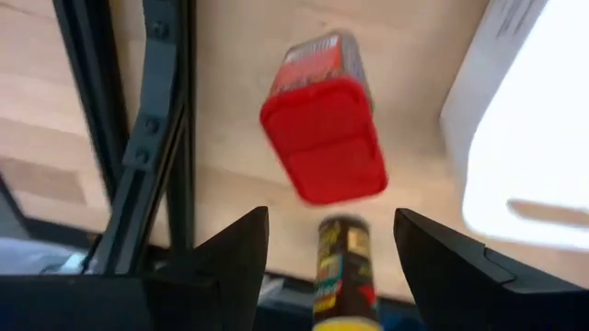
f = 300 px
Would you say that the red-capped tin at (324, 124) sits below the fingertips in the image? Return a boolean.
False
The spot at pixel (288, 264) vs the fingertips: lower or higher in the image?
Lower
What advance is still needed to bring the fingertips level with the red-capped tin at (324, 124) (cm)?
2.9
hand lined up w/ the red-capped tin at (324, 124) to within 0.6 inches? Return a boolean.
False
